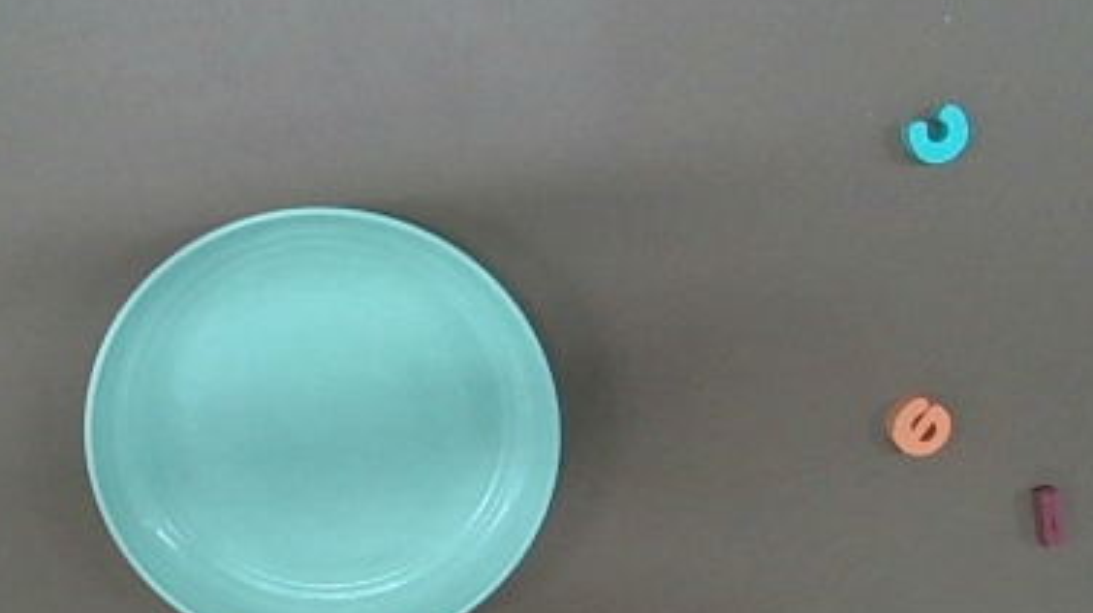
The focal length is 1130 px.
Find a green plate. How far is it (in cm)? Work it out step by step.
Pixel: (321, 396)
Edge pixels: (85, 432), (559, 432)
Span in pixels = 559 - 85 = 474 px
Actual span: about 19.7 cm
Distance from the camera = focal length * actual span / span in pixels = 1130 * 19.7 / 474 = 47.0 cm
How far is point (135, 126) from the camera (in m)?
0.466
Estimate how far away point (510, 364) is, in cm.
47.3
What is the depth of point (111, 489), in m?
0.473
